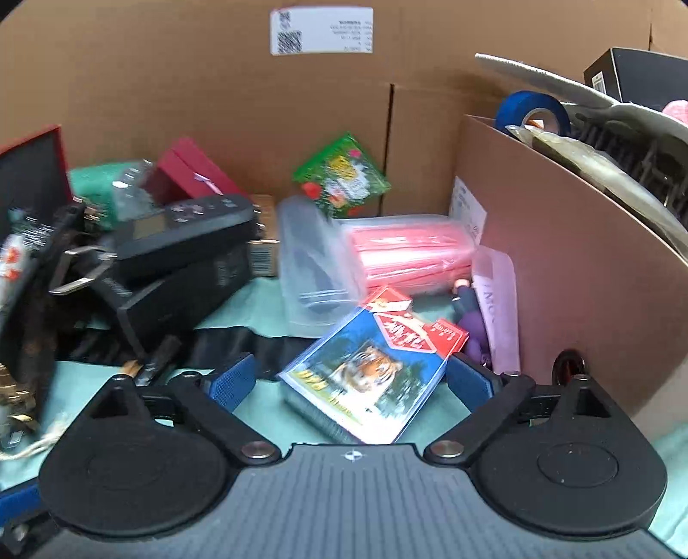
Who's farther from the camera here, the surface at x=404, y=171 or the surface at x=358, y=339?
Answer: The surface at x=404, y=171
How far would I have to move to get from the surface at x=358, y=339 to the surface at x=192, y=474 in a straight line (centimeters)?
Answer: ~10.1 cm
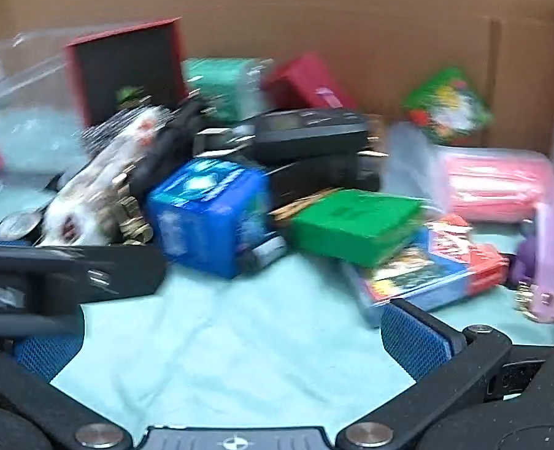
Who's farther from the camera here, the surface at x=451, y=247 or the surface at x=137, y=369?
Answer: The surface at x=451, y=247
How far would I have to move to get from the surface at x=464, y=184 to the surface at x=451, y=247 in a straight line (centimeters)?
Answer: ~7.0 cm
